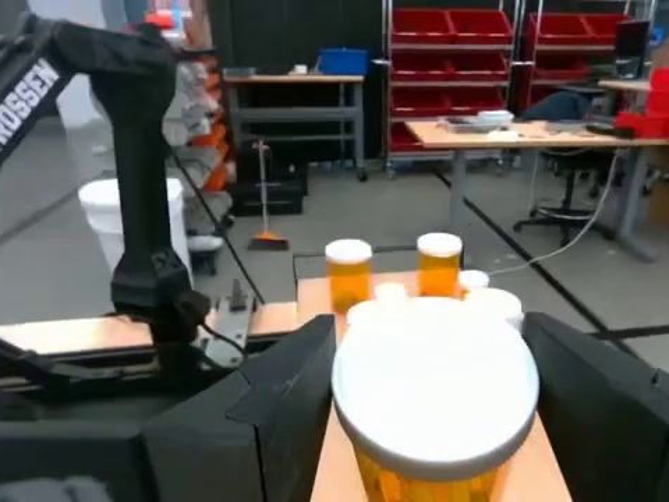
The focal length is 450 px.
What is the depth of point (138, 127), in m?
0.474
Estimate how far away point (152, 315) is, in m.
0.534
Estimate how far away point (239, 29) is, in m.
3.819
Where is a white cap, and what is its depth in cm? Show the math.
Location: (349, 251)
Edges: (325, 251), (371, 251)
Span in the image = 371 - 325 = 46 px
Physical span ≈ 4.5 cm
Distance = focal length · physical span / span in the image = 450 · 4.5 / 46 = 44.0 cm
